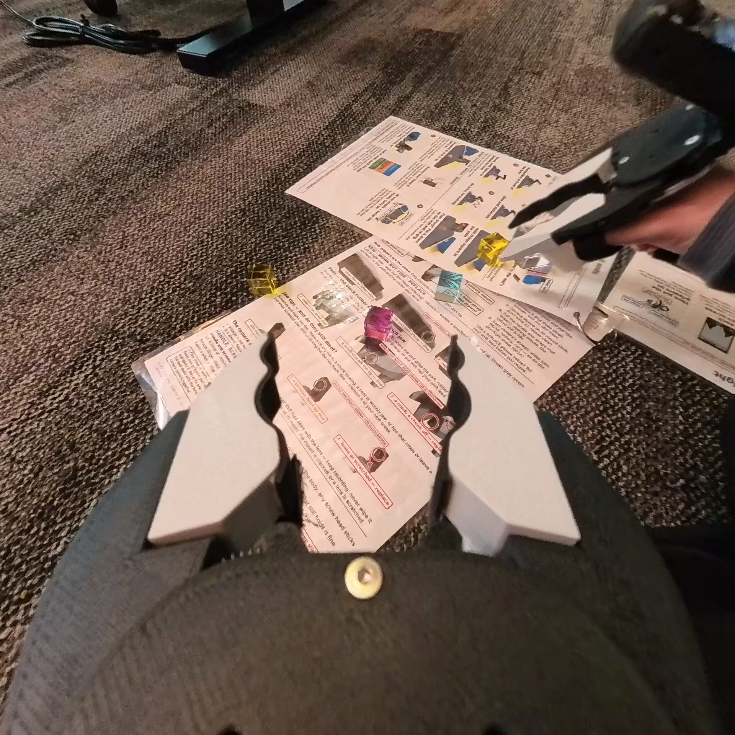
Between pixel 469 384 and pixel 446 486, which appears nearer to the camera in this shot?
pixel 446 486

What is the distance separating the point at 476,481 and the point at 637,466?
11.69 inches

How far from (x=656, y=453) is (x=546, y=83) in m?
0.75

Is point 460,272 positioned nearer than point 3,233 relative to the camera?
Yes

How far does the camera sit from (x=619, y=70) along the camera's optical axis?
25.74 inches

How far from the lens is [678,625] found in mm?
48

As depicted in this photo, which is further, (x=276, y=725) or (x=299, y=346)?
(x=299, y=346)

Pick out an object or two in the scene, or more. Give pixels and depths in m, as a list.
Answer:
- carpet (119, 199): 0.451 m

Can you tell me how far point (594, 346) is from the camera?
327 mm

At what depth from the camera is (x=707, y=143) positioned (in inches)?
7.66

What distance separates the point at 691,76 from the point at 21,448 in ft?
1.84

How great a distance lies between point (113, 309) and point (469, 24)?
42.17 inches

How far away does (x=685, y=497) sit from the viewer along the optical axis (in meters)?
0.26

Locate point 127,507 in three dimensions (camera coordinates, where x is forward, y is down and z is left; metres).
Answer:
(0.064, 0.029, 0.050)

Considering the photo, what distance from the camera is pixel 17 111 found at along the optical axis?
573mm

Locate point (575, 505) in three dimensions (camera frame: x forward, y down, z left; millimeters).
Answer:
(65, 29, -44)

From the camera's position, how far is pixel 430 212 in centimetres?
43.5

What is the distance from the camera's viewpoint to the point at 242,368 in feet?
0.35
